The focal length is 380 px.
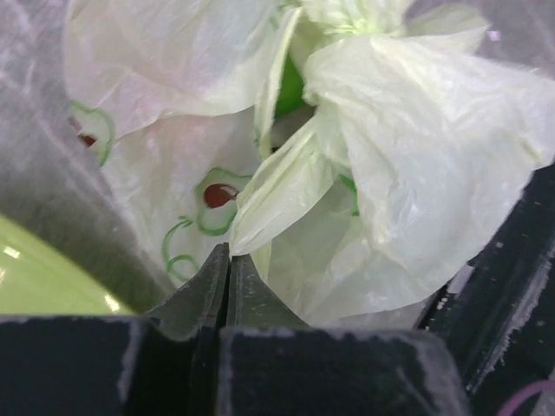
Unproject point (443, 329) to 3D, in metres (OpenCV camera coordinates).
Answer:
(0.139, 0.102, 0.323)

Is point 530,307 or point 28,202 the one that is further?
point 530,307

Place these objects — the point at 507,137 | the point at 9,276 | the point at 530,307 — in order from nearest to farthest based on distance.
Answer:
the point at 507,137 < the point at 9,276 < the point at 530,307

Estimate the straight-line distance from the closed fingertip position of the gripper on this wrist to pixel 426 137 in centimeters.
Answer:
9.0

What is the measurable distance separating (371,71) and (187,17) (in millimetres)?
153

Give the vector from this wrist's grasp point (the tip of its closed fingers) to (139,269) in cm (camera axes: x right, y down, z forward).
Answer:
(-8.7, 2.8, 12.7)

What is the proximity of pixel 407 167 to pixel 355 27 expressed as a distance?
0.07 metres

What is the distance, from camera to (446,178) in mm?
155

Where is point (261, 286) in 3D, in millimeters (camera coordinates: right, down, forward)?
(-4, 21, 99)

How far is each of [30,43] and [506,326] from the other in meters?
0.45

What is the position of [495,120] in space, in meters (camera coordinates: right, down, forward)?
(0.086, -0.035, 0.154)

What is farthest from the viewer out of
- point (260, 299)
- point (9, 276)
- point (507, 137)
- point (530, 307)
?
point (530, 307)

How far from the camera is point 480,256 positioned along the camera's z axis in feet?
1.10

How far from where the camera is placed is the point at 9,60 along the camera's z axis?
26.5 cm

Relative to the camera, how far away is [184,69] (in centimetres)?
24.6

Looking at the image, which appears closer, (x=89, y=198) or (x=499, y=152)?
(x=499, y=152)

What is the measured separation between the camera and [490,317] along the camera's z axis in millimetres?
331

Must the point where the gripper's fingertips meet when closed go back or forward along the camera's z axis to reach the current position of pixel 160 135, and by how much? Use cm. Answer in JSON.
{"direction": "forward", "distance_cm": 10.6}

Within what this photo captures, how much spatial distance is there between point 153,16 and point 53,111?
4.05 inches

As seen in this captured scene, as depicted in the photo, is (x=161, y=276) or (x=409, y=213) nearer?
(x=409, y=213)

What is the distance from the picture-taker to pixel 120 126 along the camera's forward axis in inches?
10.15

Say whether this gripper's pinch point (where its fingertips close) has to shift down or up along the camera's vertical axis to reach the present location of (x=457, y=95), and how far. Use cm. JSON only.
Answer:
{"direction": "up", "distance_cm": 6.3}

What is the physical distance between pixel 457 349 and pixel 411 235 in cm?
22.0

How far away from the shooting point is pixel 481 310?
13.01 inches

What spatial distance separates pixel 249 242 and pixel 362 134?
64mm

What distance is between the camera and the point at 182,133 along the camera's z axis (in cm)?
25.2

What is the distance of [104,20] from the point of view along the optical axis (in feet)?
0.87
